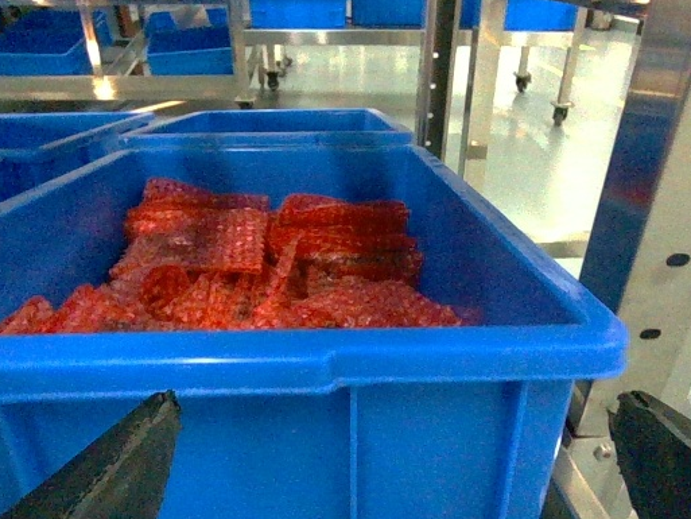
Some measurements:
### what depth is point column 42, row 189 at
~429 mm

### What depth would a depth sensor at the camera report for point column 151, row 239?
~540 mm

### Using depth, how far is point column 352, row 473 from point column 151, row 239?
~394 mm

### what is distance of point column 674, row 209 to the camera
~269 mm

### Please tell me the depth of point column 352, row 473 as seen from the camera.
~217 mm

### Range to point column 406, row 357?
~189 mm

